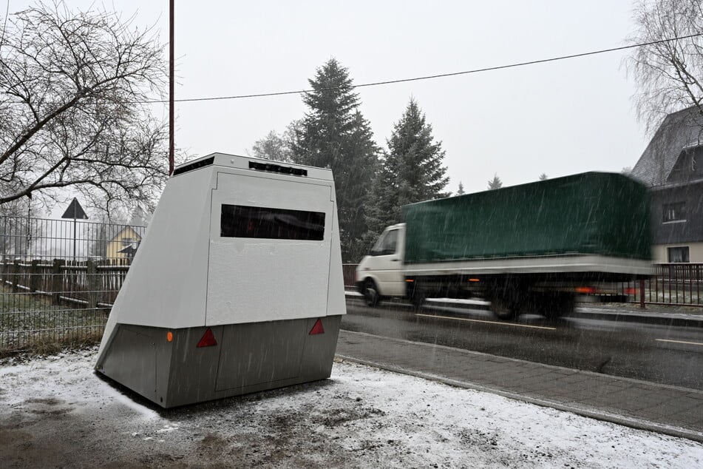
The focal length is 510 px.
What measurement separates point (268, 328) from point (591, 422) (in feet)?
9.75

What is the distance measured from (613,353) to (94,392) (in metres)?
7.54

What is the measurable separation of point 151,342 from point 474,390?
328 centimetres

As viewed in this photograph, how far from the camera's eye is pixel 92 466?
11.4 ft

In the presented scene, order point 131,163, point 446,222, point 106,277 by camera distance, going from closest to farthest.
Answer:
point 106,277 → point 131,163 → point 446,222

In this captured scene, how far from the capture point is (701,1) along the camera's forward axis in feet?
66.6

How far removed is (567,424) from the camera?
4270 millimetres

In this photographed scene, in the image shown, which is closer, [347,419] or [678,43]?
[347,419]

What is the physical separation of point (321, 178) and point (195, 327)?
6.35 feet

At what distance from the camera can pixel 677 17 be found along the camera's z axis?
69.2 ft

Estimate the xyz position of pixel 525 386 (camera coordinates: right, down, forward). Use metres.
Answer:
(2.02, 1.76, 5.89)

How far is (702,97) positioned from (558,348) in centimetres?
1792

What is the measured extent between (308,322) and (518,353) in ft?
14.8

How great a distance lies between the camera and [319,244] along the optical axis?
5207 mm

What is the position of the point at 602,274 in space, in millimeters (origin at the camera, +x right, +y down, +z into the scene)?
(5483, 865, 11156)

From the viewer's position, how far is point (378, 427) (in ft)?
13.8

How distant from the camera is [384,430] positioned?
4129 millimetres

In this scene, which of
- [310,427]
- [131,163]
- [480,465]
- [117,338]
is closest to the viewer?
[480,465]

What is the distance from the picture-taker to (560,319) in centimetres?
1315

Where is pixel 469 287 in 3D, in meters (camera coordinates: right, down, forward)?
(3.11, 1.40, 13.48)

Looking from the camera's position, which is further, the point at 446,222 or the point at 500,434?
the point at 446,222

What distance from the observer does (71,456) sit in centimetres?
365
